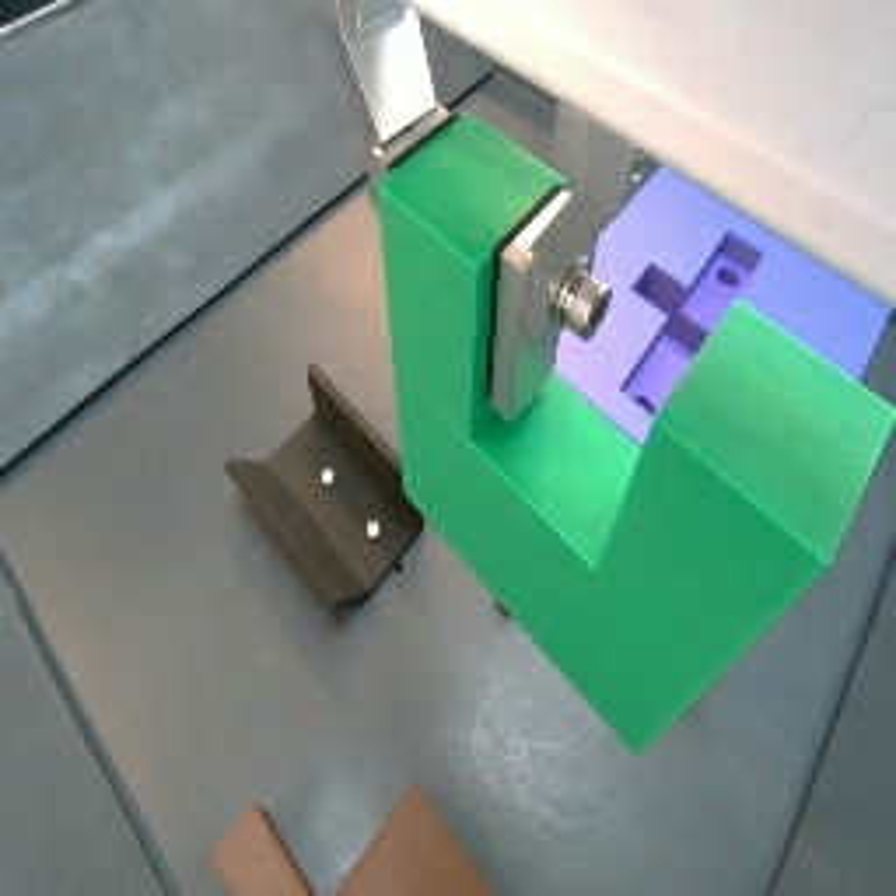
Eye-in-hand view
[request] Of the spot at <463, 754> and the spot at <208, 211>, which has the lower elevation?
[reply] The spot at <463, 754> is lower.
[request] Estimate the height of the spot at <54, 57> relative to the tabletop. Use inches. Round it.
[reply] It's 5 in up.
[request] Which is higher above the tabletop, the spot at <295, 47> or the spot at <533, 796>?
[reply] It's the spot at <295, 47>.
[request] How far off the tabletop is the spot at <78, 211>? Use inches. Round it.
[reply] Its height is 3 in.
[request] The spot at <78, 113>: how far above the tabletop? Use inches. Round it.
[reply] It's 4 in up.
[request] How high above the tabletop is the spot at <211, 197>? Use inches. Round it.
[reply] Its height is 2 in.
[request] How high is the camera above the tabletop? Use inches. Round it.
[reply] It's 15 in up.
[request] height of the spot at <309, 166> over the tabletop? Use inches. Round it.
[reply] Its height is 1 in.
